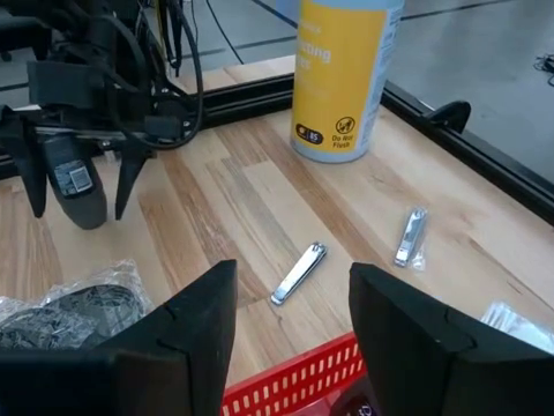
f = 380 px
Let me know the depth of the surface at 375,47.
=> About 0.392 meters
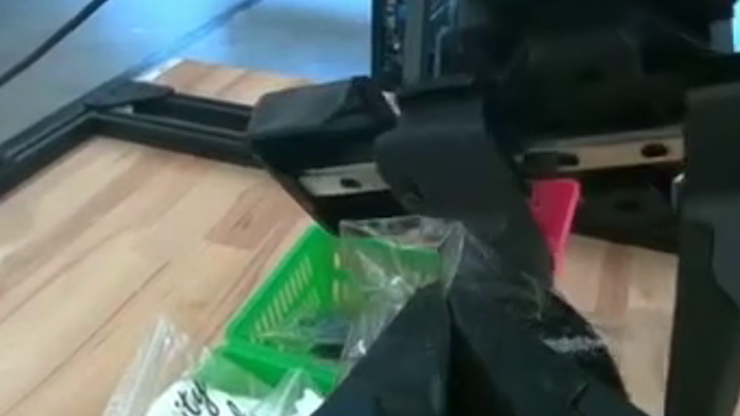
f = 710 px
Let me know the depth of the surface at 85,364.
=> About 0.427 meters
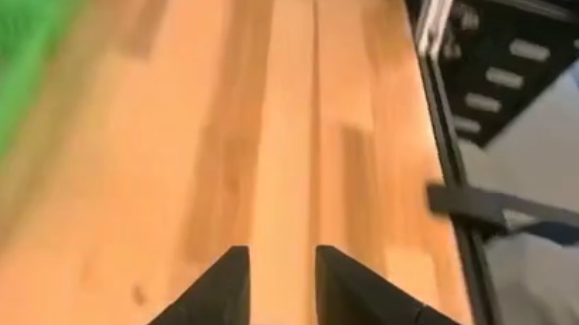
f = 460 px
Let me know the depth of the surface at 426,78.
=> About 0.432 meters
